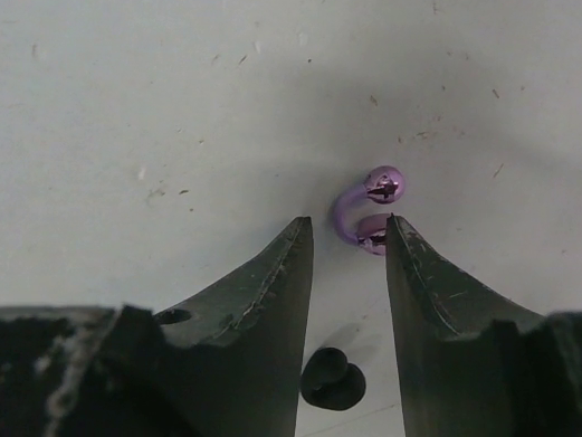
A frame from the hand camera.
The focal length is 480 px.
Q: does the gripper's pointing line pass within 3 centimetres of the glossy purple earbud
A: Yes.
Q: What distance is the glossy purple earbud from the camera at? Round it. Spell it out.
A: Sixteen centimetres.
